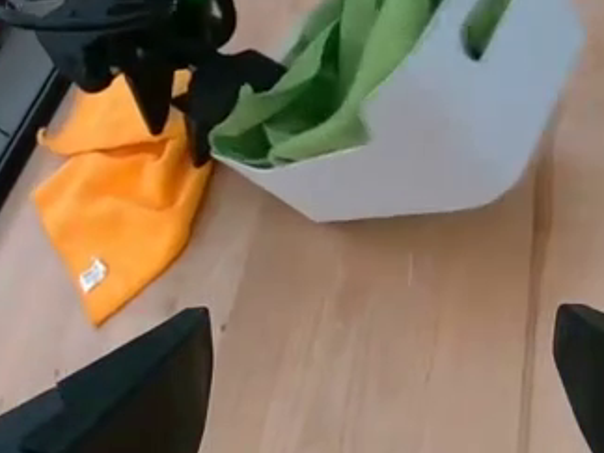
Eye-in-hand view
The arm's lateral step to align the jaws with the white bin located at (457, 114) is 0.048 metres to the right.
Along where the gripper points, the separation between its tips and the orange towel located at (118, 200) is 0.370 metres.
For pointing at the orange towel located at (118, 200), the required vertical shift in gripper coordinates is down.
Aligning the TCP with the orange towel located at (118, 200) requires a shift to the left.
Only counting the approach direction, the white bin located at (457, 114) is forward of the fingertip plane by 0.168 metres.
